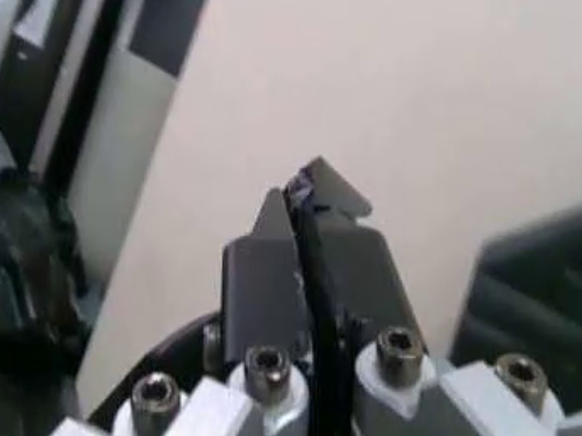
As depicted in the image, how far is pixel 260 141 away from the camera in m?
0.64

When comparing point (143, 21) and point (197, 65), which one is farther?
point (143, 21)

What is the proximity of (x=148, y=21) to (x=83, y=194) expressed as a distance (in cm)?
44.2

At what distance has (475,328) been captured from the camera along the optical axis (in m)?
0.40

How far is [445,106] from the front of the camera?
0.53 meters

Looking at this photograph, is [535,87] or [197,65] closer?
[535,87]

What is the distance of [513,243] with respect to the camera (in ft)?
1.34

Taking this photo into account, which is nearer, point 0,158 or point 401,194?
point 401,194

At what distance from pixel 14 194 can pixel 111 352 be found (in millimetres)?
280

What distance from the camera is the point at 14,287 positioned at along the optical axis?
737mm

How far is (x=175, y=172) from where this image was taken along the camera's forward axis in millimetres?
714

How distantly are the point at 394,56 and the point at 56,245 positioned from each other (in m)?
0.57

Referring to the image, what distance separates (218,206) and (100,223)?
479 millimetres

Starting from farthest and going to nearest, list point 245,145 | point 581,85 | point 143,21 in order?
point 143,21
point 245,145
point 581,85

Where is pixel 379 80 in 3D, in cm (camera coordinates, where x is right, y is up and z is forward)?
(8.7, 10.4, 57.2)

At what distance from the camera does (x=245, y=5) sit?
70.1 centimetres

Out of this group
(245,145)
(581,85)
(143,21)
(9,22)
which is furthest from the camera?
(143,21)

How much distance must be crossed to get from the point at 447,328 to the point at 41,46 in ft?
2.83

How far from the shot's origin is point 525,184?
47.6 cm

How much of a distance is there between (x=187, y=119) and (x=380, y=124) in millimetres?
278

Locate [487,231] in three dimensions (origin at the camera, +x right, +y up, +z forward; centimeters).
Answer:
(16.3, -0.8, 48.4)

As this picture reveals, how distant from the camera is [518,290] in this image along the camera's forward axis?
0.40 m

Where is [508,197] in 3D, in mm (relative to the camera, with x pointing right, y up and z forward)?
(179, 13, 480)
